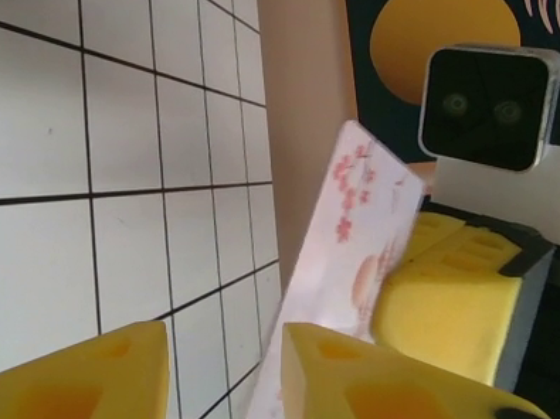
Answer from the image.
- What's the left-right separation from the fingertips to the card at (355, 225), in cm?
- 2.7 centimeters to the right
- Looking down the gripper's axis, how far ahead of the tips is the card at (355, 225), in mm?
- 29 millimeters
